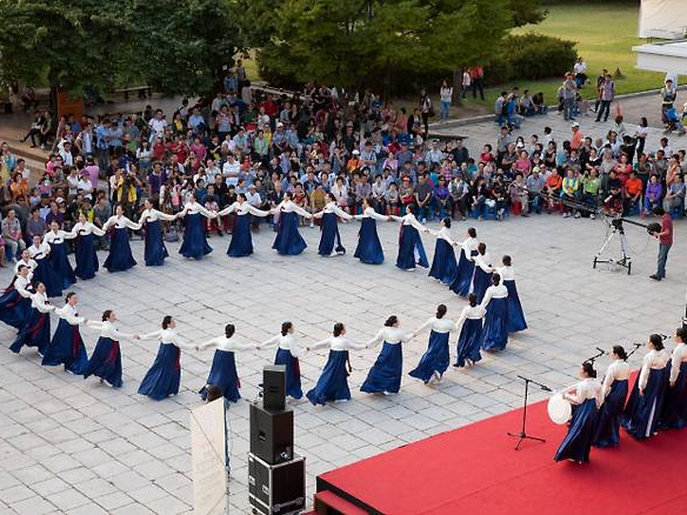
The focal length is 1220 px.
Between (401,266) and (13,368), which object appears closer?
(13,368)

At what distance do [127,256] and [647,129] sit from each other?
1448 centimetres

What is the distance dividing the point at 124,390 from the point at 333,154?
10.4 m

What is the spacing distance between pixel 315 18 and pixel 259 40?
213cm

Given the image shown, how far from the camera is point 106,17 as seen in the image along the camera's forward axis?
26.5m

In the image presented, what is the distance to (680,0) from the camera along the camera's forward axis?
28.4 metres

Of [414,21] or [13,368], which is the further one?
[414,21]

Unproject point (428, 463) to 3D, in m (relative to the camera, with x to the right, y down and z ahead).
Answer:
(0.91, 2.19, 12.96)

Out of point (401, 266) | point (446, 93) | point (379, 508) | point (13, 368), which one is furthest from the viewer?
point (446, 93)

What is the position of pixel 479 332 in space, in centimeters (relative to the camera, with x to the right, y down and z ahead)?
(187, 103, 1679)

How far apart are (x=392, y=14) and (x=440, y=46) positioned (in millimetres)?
1719

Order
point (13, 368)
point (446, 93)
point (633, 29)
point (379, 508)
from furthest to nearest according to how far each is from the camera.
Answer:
point (633, 29) → point (446, 93) → point (13, 368) → point (379, 508)

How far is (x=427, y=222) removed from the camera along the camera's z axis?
80.3 ft

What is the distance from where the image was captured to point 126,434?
1486cm

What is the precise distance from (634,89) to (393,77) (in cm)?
768

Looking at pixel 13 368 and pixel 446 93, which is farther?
pixel 446 93

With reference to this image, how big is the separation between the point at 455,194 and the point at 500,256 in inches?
105

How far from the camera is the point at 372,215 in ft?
69.2

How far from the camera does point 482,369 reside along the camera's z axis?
1707 centimetres

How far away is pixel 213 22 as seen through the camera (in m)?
28.7

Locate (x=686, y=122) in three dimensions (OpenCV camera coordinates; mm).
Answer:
(9299, -3653, 33108)

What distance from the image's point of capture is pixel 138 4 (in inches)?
1084

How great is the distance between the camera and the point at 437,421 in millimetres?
15373
